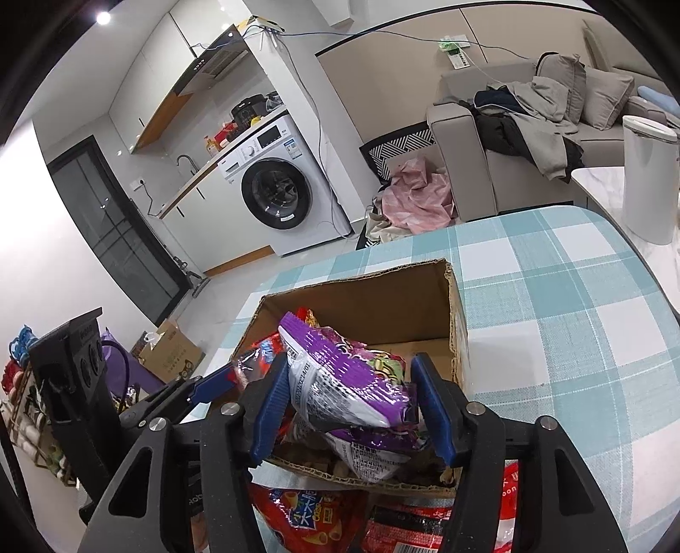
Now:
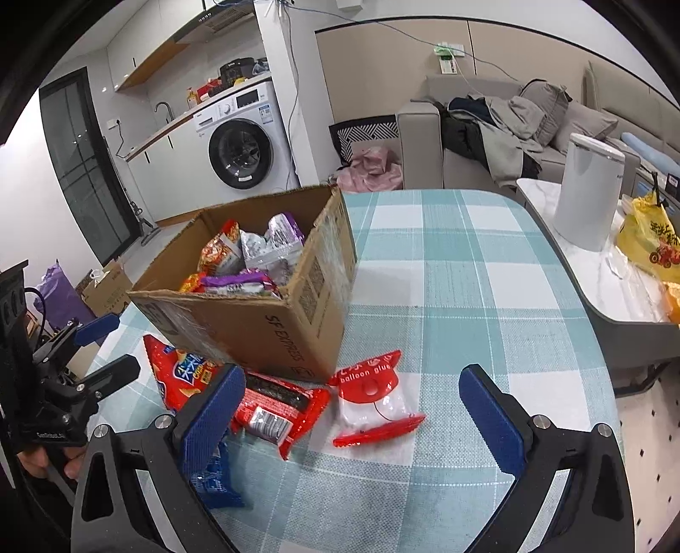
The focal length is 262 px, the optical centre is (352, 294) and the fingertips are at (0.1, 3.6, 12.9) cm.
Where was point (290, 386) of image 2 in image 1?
[430, 513]
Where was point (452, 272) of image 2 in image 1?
[569, 331]
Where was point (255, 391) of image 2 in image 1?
[393, 527]
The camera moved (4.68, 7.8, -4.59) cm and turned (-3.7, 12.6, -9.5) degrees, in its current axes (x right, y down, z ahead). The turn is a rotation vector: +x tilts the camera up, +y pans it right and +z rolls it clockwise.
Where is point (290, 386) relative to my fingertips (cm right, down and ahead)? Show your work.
Same point in image 1: (430, 513)
Lens distortion: too large to triangulate
Depth by eye ~ 19.0 cm
Right of the camera ~ -4.8 cm
Down from the camera ~ 7.1 cm
Offset = (right, down, depth) - fingertips = (-4.8, 7.1, 19.0) - (0.1, 3.6, 12.9) = (-4.9, 3.5, 6.1) cm
Between the fingers? no
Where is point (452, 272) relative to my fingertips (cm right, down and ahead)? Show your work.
Same point in image 1: (569, 331)
Lens distortion: too large to triangulate
Depth by eye ~ 28.1 cm
Right of the camera ~ 11.4 cm
Down from the camera ~ -2.5 cm
Offset = (right, down, depth) - fingertips = (11.4, -2.5, 28.1) - (0.1, 3.6, 12.9) = (11.3, -6.1, 15.2) cm
Between the fingers? no
